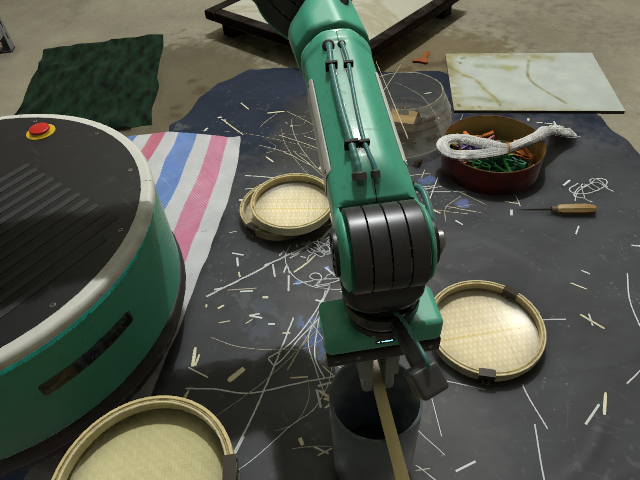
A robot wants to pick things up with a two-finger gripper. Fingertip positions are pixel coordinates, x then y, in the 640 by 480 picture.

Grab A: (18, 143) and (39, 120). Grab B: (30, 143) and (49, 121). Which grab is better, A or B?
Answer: B

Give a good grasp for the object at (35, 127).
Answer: [[23, 137], [56, 126]]

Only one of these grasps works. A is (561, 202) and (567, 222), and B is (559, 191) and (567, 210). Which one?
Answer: A

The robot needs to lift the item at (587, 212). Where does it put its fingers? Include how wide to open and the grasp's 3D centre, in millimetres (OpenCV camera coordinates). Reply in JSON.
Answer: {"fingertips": [[569, 203], [577, 222]], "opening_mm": 58, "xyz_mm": [518, -56, 1053]}

